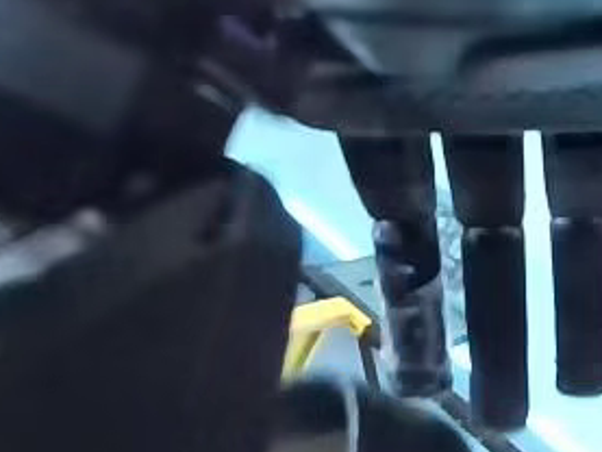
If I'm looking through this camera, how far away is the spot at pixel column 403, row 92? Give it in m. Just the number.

0.064

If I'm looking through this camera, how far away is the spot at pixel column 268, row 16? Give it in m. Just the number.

0.058

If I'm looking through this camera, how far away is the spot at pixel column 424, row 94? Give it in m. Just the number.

0.063

